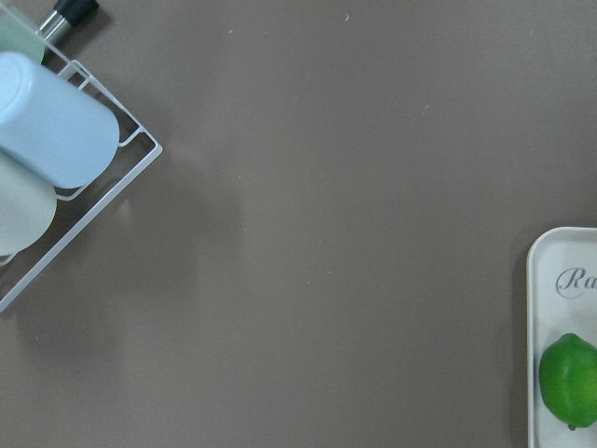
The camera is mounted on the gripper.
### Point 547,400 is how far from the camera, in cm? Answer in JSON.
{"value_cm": 36.5}

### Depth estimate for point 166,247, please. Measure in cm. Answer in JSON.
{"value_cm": 42.2}

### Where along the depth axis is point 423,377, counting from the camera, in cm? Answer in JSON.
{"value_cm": 39.1}

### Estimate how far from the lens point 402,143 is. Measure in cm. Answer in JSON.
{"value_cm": 42.0}

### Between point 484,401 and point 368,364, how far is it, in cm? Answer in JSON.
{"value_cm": 10.6}

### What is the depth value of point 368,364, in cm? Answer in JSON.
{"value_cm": 39.5}

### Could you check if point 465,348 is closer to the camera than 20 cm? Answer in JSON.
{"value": false}

